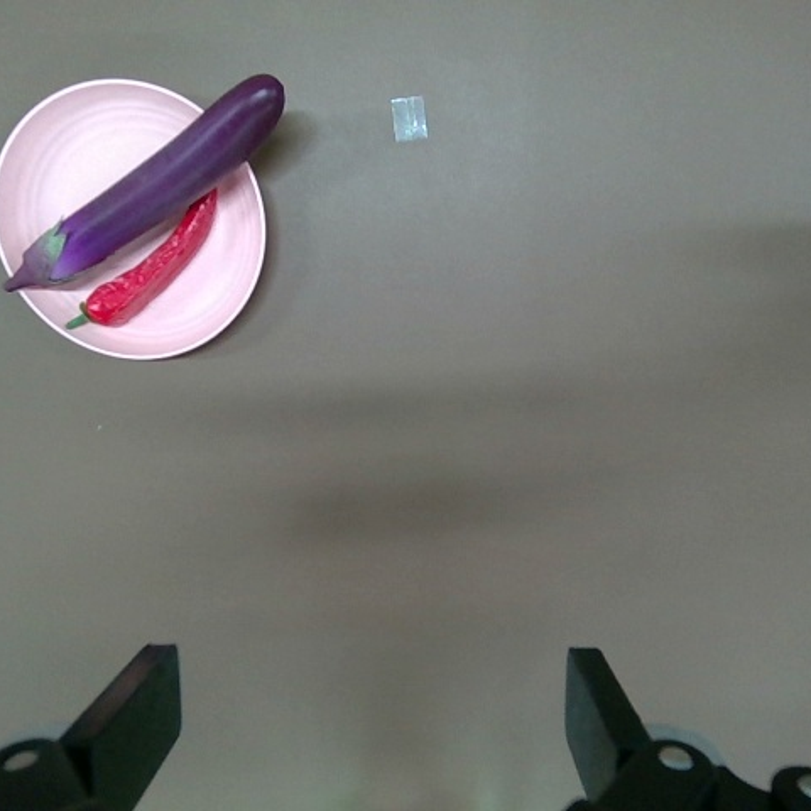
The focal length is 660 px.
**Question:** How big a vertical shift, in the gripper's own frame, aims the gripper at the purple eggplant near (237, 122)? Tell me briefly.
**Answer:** 22.7 cm up in the tool frame.

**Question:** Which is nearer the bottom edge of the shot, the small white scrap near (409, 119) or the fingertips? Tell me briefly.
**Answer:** The fingertips are nearer the bottom of the shot than the small white scrap near (409, 119).

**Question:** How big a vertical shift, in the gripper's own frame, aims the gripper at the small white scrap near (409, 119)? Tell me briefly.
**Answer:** 25.3 cm up in the tool frame.

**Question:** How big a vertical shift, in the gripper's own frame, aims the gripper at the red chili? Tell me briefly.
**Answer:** 12.1 cm up in the tool frame.

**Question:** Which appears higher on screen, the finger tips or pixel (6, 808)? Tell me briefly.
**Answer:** In the picture, the finger tips appear higher than pixel (6, 808).

